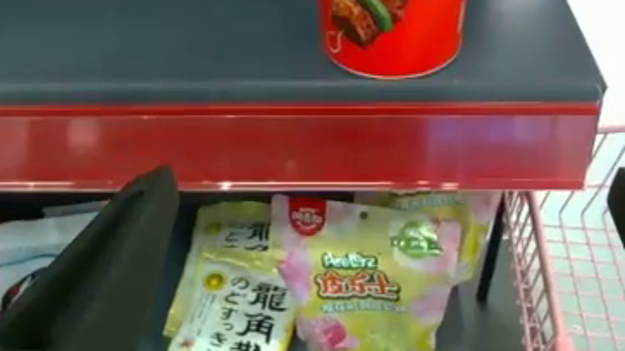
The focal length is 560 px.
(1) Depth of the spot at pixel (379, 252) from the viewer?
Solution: Approximately 48.5 centimetres.
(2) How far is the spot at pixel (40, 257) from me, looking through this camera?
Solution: Approximately 65.4 centimetres.
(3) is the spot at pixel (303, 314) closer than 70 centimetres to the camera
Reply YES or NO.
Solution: YES.
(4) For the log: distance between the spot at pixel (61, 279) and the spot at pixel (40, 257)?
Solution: Approximately 63.1 centimetres.
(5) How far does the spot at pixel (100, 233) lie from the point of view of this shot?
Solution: Approximately 9.9 centimetres.
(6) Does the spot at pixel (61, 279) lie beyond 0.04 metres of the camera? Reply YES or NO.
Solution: YES.
